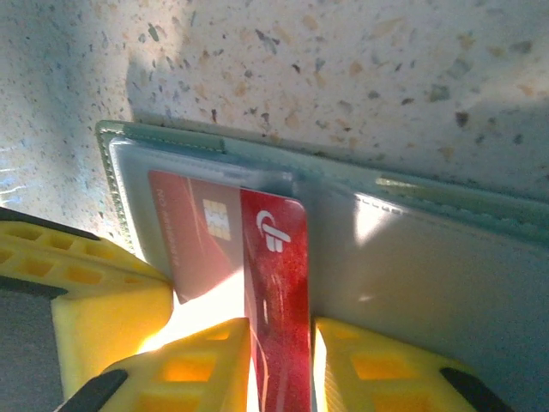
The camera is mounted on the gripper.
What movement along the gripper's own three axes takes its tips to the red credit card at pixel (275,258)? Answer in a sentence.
To touch the red credit card at pixel (275,258), the robot must shift its gripper 0.1 centimeters to the left, 2.6 centimeters up and 0.1 centimeters back.

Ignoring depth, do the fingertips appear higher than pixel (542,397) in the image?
Yes.

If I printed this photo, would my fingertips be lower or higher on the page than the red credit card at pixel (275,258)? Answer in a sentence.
The fingertips are lower in the photo.

